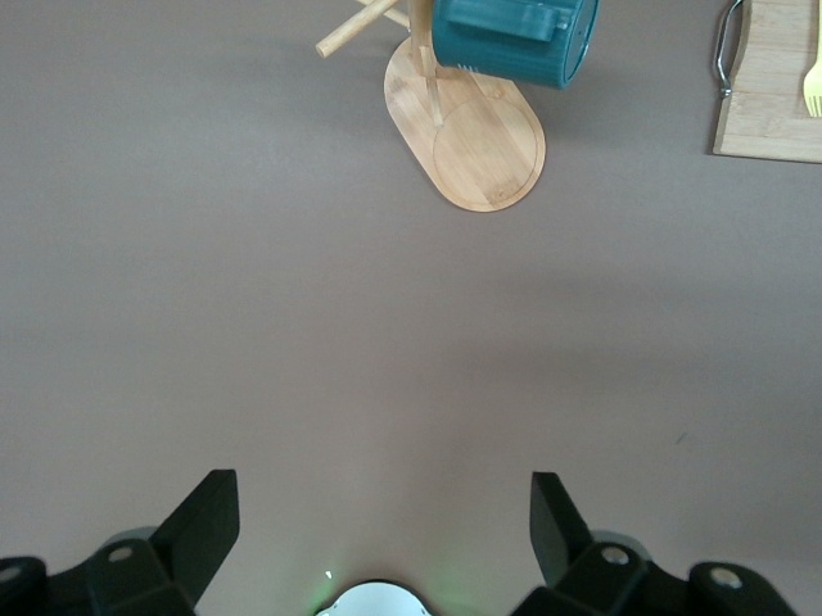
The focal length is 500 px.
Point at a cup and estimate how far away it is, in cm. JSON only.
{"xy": [514, 39], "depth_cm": 33.2}
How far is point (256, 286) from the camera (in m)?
0.623
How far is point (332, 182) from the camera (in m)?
0.595
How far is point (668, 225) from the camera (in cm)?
59.7
